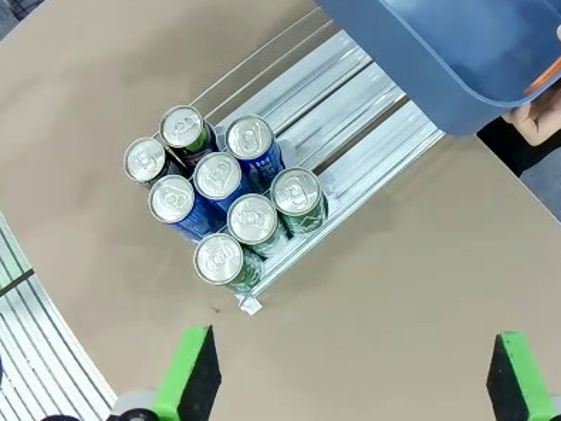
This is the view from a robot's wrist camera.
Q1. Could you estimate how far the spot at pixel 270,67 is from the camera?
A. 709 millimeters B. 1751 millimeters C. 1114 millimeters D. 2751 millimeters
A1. A

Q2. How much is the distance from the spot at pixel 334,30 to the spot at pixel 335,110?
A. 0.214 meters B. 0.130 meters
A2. B

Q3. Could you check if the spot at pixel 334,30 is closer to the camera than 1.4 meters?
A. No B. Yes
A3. B

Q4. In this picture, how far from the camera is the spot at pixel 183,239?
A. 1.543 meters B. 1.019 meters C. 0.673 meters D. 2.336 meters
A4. C

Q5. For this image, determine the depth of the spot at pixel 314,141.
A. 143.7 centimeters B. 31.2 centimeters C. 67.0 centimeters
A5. C

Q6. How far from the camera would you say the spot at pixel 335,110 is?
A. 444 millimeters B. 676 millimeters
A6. B

